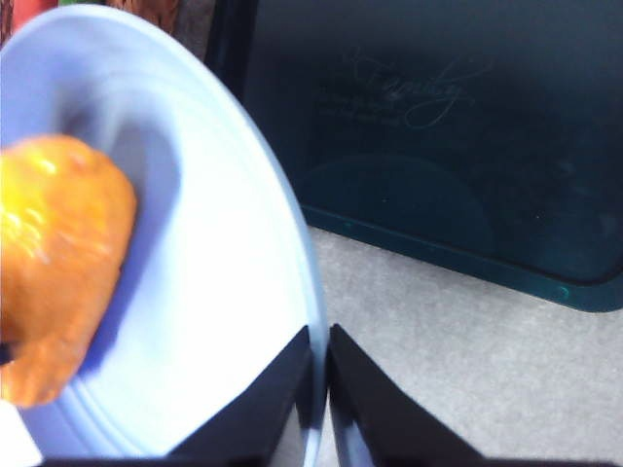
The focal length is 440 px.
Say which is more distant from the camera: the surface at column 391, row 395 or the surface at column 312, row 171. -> the surface at column 312, row 171
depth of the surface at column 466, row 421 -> about 220 millimeters
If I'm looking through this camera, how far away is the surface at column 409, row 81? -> about 231 millimeters
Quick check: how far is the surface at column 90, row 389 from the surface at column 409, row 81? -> about 206 millimeters
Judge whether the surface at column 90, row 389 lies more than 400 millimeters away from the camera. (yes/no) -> no
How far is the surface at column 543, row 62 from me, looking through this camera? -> about 201 millimeters
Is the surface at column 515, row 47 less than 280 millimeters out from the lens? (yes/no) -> yes
